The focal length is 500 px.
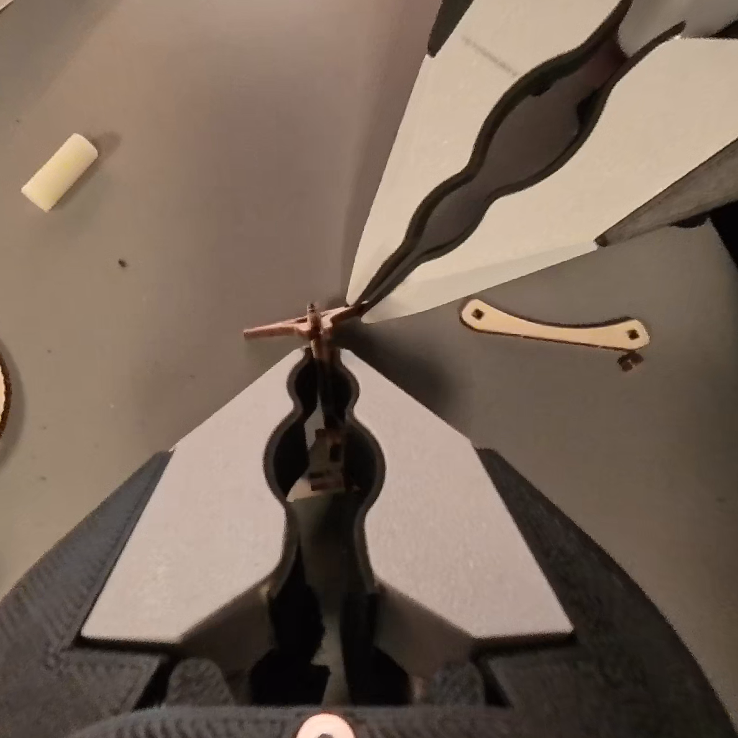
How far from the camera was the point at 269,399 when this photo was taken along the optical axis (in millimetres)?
108

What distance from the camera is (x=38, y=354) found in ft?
0.492

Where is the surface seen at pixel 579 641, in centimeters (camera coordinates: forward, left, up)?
(6.4, -2.7, -3.5)

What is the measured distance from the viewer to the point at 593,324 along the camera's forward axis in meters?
0.166

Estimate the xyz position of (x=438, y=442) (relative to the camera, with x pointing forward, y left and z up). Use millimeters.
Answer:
(99, -13, -15)

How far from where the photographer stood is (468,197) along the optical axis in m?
0.179

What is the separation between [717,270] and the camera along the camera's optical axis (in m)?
0.176

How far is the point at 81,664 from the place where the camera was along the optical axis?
2.18 inches

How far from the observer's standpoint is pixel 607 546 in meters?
0.143

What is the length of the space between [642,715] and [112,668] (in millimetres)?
62

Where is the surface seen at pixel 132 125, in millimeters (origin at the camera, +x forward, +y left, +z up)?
(180, 86, 86)

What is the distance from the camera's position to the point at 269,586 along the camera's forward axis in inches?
2.64

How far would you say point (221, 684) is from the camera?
54mm
